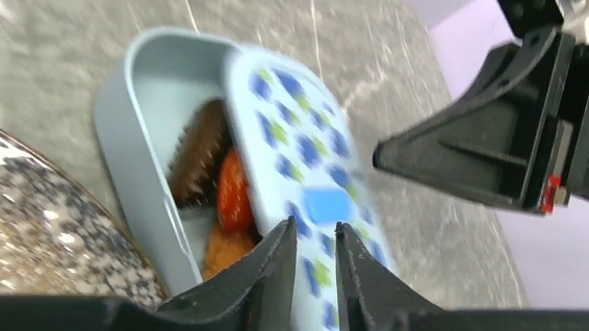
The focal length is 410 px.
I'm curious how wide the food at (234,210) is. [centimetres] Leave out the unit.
1.4
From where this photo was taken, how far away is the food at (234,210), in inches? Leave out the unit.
7.5
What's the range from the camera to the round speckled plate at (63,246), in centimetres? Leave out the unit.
15.4
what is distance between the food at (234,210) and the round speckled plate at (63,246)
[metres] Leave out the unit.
0.068
